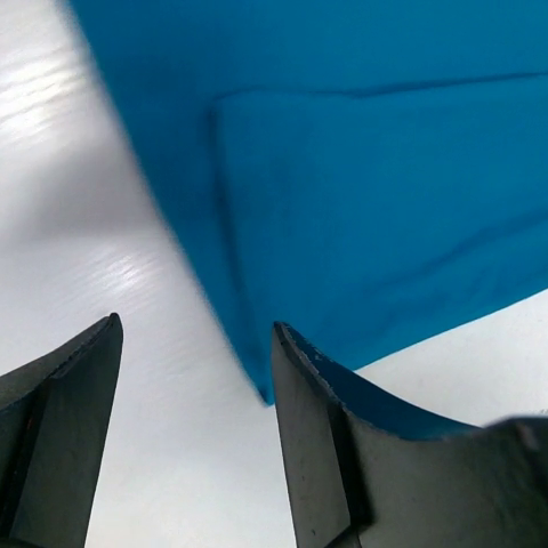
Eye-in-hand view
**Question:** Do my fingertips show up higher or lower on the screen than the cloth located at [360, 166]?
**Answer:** lower

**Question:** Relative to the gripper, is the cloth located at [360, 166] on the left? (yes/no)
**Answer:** no

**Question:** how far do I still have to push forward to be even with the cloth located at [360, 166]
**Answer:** 10.4 cm

